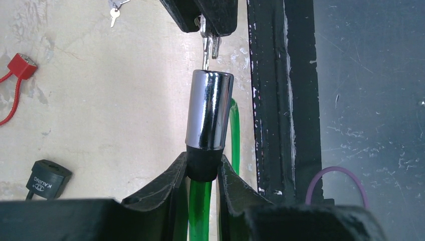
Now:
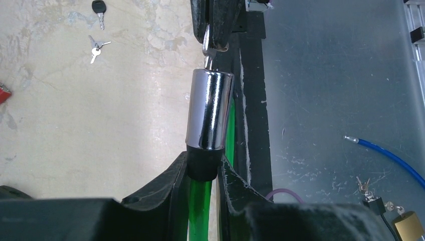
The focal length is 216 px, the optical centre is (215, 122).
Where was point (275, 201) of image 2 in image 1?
[323, 180]
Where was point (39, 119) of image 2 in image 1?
[66, 93]
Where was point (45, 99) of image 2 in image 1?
[69, 70]
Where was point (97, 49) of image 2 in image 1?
[116, 10]
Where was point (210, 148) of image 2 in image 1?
moved
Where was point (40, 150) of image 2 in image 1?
[71, 125]
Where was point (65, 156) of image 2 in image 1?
[95, 130]
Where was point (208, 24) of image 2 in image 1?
moved
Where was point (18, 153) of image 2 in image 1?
[52, 128]
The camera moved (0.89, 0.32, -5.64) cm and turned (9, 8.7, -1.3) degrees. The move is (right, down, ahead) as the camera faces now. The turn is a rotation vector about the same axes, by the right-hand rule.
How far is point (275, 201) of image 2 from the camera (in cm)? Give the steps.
Match in image 1: (323, 180)
Lens distortion: small
With the camera's turn undone = (323, 180) rotated by (-9, -8.7, 1.3) degrees = (288, 215)
Parallax in y = 215 - 201 = 14 px
Pixels from centre = 215 - 122 = 93 px
Depth = (focal length * move down - pixels from centre * move ahead) / parallax = (216 * 0.32 - 93 * (-5.64)) / 14 = (69.12 - (-524.52)) / 14 = 593.64 / 14 = 42.4 cm
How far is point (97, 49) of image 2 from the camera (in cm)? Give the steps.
Match in image 1: (116, 10)
Lens distortion: small
With the camera's turn undone = (116, 10) rotated by (-9, -8.7, 1.3) degrees = (84, 40)
Parallax in x = 84 - 97 = -13 px
Pixels from centre = 84 - 215 = -131 px
Depth = (focal length * move right - pixels from centre * move ahead) / parallax = (216 * 0.89 - (-131) * (-5.64)) / (-13) = (192.24 - 738.84) / (-13) = -546.6 / (-13) = 42.0 cm
